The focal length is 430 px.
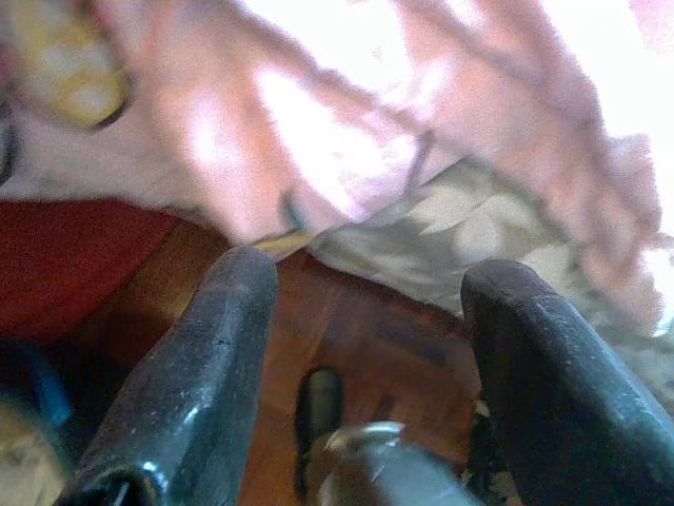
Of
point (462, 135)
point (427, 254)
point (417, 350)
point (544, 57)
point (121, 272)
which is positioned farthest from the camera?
point (417, 350)

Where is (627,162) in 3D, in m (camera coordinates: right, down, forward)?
(0.141, -0.045, 0.204)

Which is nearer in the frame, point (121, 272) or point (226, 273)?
point (226, 273)

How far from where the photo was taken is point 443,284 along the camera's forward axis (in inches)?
12.90

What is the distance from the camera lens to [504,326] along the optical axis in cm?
7.8

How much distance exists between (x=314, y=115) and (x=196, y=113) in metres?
0.057

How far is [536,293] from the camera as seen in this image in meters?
0.075

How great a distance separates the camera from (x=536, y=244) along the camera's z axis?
0.841 feet

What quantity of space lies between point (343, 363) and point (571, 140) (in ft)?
1.719

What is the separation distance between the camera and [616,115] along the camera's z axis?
202mm

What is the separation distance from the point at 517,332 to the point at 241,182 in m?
0.178

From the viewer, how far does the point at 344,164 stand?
0.753 feet

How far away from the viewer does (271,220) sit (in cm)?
23.5

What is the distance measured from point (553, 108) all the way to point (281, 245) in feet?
0.509

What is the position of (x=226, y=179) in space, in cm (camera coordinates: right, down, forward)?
(-5.7, -3.9, 22.2)

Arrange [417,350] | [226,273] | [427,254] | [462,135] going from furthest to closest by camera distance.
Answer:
1. [417,350]
2. [427,254]
3. [462,135]
4. [226,273]

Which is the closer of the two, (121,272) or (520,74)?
(520,74)

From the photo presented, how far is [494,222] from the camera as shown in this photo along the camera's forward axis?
258 mm

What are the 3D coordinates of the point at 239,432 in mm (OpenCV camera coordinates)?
(-16, 29, 69)

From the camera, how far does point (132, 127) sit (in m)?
0.217

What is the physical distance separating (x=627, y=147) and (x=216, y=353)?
0.222 m

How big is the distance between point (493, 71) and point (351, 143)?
0.076 metres
